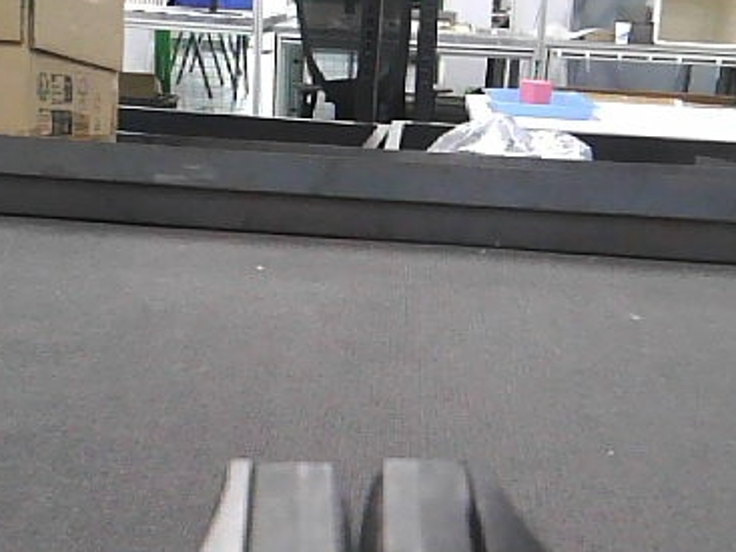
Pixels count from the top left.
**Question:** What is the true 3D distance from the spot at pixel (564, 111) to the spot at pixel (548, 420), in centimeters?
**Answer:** 157.5 cm

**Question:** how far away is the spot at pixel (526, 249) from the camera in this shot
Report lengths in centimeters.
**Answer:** 91.3 cm

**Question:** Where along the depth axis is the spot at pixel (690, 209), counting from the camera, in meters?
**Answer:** 0.896 m

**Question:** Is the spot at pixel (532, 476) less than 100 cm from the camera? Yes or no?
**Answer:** yes

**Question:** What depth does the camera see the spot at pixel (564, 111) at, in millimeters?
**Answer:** 2040 mm

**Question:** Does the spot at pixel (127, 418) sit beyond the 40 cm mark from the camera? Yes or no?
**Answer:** yes

